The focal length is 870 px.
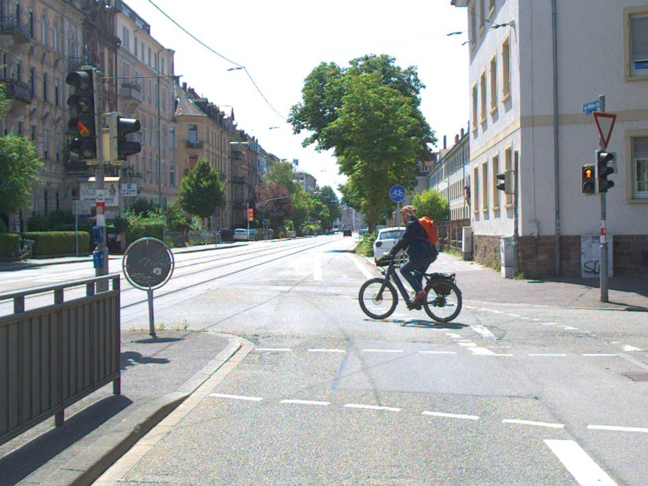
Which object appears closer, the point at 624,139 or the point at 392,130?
the point at 624,139

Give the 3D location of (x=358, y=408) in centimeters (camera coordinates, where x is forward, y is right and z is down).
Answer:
(760, 30, 137)

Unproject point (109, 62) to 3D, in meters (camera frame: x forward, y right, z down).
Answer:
(75.51, -18.24, -14.72)

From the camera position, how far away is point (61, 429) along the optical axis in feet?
20.7

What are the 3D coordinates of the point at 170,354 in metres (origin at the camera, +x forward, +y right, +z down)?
(10.46, -1.81, 1.26)

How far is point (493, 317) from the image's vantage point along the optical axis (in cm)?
1500

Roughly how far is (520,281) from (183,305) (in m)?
9.01

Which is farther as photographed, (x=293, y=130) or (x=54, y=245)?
(x=293, y=130)

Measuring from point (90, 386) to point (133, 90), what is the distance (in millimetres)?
74273

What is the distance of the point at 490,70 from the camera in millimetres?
28316

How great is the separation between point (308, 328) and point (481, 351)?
3.08m

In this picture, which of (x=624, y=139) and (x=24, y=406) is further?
(x=624, y=139)

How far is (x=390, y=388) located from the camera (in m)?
8.65

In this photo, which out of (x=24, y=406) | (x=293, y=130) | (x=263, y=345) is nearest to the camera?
(x=24, y=406)

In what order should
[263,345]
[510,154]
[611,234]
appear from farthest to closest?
[510,154] > [611,234] > [263,345]

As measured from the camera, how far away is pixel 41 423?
580cm

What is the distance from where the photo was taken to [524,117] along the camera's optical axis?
2295cm

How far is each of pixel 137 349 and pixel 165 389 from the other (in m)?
2.74

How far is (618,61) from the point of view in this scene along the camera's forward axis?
22.0 meters

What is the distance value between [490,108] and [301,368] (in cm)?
2066

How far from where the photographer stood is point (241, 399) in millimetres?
8031

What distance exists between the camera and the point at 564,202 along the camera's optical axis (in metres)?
22.6

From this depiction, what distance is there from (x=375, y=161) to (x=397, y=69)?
49.1 ft
